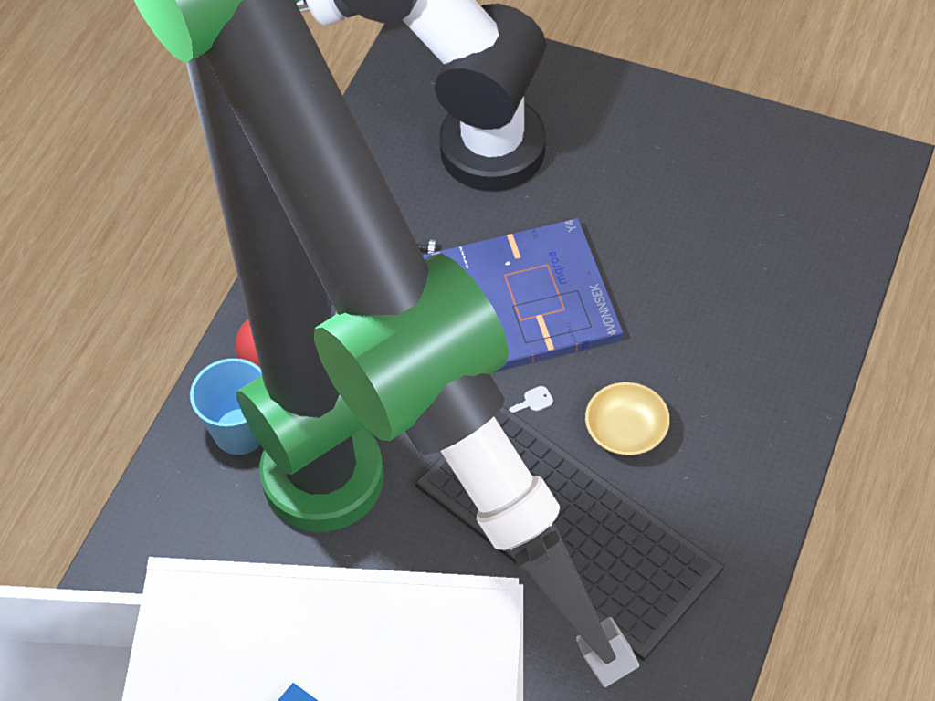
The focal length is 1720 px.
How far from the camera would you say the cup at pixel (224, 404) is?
approx. 1.84 metres
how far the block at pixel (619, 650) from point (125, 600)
approx. 0.37 metres
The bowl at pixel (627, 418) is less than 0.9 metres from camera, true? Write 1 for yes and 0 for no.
0
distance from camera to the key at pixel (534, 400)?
approx. 1.85 metres
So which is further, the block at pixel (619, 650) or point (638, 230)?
point (638, 230)
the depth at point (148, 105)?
approx. 3.11 metres
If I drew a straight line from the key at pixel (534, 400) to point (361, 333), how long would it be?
approx. 0.67 metres
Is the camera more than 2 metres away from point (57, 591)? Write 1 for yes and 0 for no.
0
